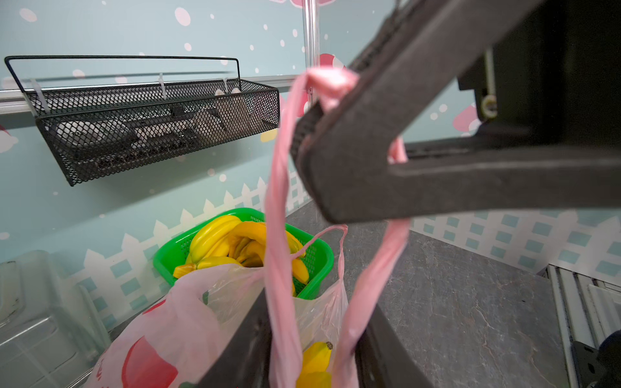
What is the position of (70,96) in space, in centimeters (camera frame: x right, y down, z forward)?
(-38.8, -13.7, 34.5)

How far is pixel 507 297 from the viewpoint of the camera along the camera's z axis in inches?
18.34

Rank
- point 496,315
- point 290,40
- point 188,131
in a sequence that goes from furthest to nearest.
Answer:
point 290,40 > point 496,315 > point 188,131

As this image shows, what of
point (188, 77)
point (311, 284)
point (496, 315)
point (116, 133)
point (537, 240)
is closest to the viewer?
point (116, 133)

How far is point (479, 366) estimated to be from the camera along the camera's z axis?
14.17 inches

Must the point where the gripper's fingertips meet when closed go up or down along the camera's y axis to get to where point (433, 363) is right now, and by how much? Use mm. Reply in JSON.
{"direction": "down", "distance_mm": 228}

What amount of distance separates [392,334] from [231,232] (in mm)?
514

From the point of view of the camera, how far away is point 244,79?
1.993 feet

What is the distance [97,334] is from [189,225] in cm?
28.6

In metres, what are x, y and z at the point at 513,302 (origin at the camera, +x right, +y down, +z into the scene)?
(0.419, 0.226, 0.455)

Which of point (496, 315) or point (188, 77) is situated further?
point (188, 77)

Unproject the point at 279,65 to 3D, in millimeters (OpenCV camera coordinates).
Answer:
(-109, -370, 699)

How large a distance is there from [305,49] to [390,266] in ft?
2.792

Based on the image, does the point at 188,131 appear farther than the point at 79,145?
Yes

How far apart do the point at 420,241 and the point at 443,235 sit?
0.106 metres

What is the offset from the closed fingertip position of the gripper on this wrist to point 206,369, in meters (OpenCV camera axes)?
(-0.069, 0.059, 0.044)

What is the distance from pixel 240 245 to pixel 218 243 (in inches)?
2.16

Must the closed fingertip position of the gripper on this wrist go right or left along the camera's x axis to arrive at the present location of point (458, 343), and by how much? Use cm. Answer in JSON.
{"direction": "right", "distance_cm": 26.3}

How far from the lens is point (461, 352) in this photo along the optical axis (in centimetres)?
37.9

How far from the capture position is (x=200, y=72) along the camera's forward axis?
20.27 inches

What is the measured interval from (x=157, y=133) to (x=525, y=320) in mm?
733

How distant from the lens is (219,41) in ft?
1.782

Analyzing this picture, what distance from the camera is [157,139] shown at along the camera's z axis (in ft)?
1.113

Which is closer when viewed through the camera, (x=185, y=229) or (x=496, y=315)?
(x=496, y=315)

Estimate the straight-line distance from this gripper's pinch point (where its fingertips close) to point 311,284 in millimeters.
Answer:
330

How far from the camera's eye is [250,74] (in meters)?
0.628

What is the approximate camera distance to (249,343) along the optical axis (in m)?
0.065
